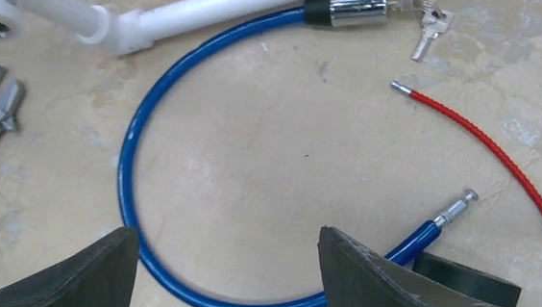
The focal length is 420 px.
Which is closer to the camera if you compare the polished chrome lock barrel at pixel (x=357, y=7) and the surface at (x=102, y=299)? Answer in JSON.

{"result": "surface at (x=102, y=299)"}

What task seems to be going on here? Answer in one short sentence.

The robot seems to be handling a cable lock, perhaps to fasten it.

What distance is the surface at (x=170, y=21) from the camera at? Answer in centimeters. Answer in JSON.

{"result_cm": 34.9}

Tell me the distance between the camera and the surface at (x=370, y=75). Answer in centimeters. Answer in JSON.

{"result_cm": 32.0}

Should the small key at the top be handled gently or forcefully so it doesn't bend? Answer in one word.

Gently

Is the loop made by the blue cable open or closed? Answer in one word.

Open

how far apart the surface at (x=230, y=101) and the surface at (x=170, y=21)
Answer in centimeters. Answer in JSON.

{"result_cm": 8.5}

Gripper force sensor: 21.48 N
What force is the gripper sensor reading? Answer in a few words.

It reads 21.48 N

